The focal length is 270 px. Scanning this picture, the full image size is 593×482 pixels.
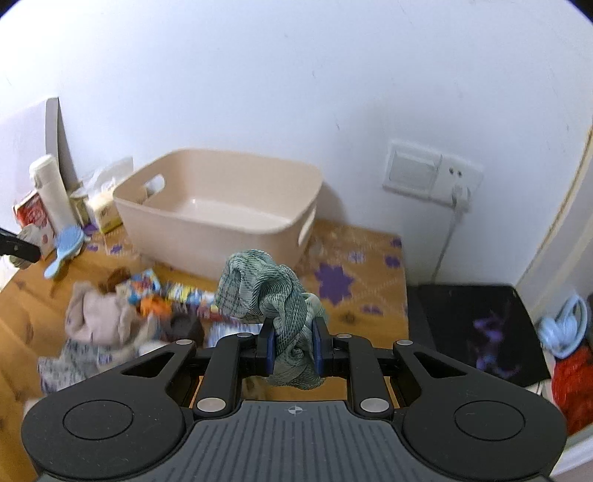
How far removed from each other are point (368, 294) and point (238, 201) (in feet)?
0.958

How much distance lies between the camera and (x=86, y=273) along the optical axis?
38.3 centimetres

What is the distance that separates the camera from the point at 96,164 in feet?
1.886

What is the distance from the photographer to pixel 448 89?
32.9 centimetres

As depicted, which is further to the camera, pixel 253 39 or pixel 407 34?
pixel 253 39

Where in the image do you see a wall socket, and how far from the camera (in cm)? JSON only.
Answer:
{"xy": [430, 171], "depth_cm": 43.6}

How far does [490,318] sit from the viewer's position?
0.435 metres

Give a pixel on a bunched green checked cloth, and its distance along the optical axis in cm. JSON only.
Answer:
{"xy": [267, 293], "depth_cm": 12.6}

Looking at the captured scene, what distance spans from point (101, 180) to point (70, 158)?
0.312m

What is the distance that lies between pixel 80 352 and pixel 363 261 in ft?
1.386

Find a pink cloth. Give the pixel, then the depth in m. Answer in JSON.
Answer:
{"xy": [104, 315], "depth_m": 0.255}

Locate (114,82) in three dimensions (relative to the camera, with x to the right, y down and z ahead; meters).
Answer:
(-0.403, -0.401, 0.432)

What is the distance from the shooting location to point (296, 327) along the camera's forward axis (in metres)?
0.120

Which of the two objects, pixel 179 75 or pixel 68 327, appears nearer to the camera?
pixel 68 327

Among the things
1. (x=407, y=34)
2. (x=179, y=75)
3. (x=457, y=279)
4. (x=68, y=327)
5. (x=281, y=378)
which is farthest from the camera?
(x=457, y=279)

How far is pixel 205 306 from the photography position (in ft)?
1.098

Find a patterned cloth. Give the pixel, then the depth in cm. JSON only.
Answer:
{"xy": [70, 363], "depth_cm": 23.1}

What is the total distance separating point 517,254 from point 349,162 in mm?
379

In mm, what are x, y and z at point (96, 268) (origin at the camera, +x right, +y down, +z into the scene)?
(-341, 14, 392)

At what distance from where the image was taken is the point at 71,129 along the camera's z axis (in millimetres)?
513

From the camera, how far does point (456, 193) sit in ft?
1.409
